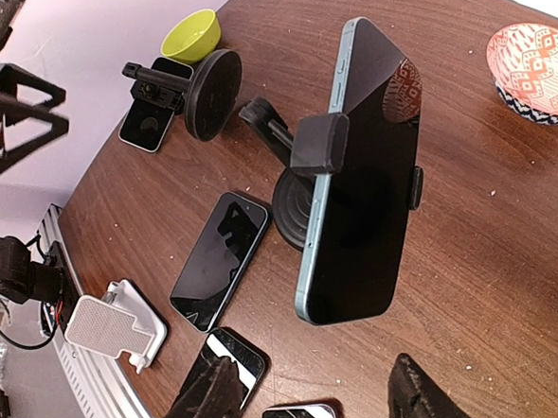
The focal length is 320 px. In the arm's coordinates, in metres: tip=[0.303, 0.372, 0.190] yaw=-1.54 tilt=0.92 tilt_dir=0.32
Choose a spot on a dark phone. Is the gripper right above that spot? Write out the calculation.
Dark phone: at (237, 225)
Spot straight below the gripper: (387, 351)
Gap right in the image ~ -0.143 m
Gap up in the image ~ 0.130 m
Image right, in the arm's axes = (cos(yaw), sin(yaw)) = (cos(-1.54), sin(-1.54)) = (0.031, -1.000)
Image up, in the arm's axes = (-sin(yaw), cos(yaw)) = (1.000, 0.031)
Move = gap right * image right + gap up * image up = -0.143 * (0.031, -1.000) + 0.130 * (1.000, 0.031) = (0.126, 0.147) m
Target = tip + move = (0.303, 0.372) + (0.126, 0.147) = (0.429, 0.519) m
Length of the move = sqrt(0.126**2 + 0.147**2) = 0.194 m
Lined up (within 0.02 m)? 0.194 >= 0.02, so no
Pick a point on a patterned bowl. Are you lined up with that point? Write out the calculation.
Patterned bowl: at (548, 78)
Spot straight below the gripper: (387, 351)
Gap right in the image ~ 0.211 m
Gap up in the image ~ 0.232 m
Image right, in the arm's axes = (cos(yaw), sin(yaw)) = (cos(-1.54), sin(-1.54)) = (0.031, -1.000)
Image up, in the arm's axes = (-sin(yaw), cos(yaw)) = (1.000, 0.031)
Move = gap right * image right + gap up * image up = 0.211 * (0.031, -1.000) + 0.232 * (1.000, 0.031) = (0.239, -0.204) m
Target = tip + move = (0.303, 0.372) + (0.239, -0.204) = (0.542, 0.168) m
Length of the move = sqrt(0.239**2 + (-0.204)**2) = 0.314 m
Lined up (within 0.02 m)? 0.314 >= 0.02, so no
